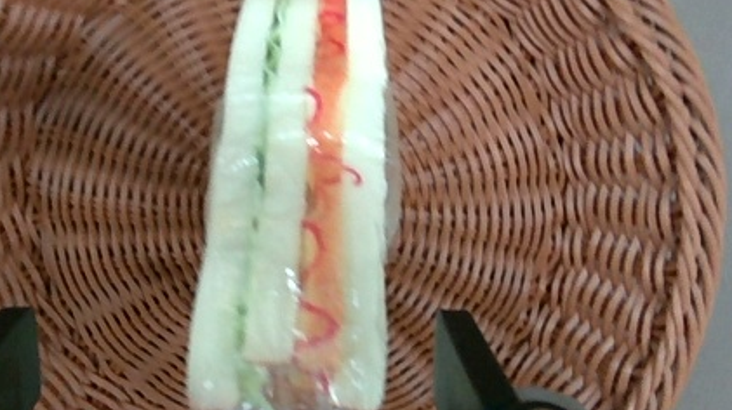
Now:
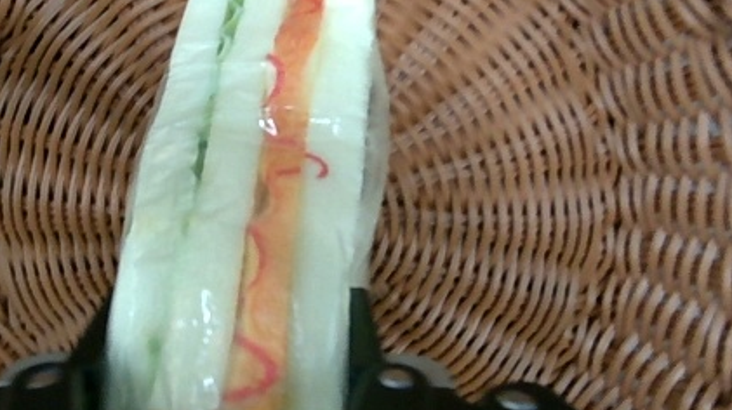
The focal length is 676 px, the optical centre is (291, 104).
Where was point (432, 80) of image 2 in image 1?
[416, 103]
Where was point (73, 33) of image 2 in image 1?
[120, 55]
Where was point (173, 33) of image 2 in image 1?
[205, 60]
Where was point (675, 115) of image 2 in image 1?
[608, 136]
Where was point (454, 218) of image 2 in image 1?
[432, 216]
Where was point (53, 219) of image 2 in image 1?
[94, 211]
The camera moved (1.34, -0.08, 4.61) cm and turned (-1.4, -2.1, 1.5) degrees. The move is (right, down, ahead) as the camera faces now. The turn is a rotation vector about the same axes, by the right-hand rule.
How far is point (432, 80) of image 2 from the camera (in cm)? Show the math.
In image 1: (416, 103)
Lens distortion: small
With the camera's turn undone = (416, 103) rotated by (1.4, 2.1, -1.5) degrees = (442, 83)
Parallax in x = 442 − 432 = 10 px
Pixels from centre = 442 − 291 = 151 px
Depth = (focal length × move right − pixels from centre × move ahead) / parallax = (676 × 1.34 − 151 × 4.61) / 10 = (905.84 − 696.11) / 10 = 209.73 / 10 = 21.0 cm
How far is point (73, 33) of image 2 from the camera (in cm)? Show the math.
In image 1: (120, 55)
Lens distortion: small
With the camera's turn undone = (120, 55) rotated by (1.4, 2.1, -1.5) degrees = (144, 43)
Parallax in x = 144 − 73 = 71 px
Pixels from centre = 144 − 291 = -147 px
Depth = (focal length × move right − pixels from centre × move ahead) / parallax = (676 × 1.34 − (-147) × 4.61) / 71 = (905.84 − (-677.67)) / 71 = 1583.51 / 71 = 22.3 cm
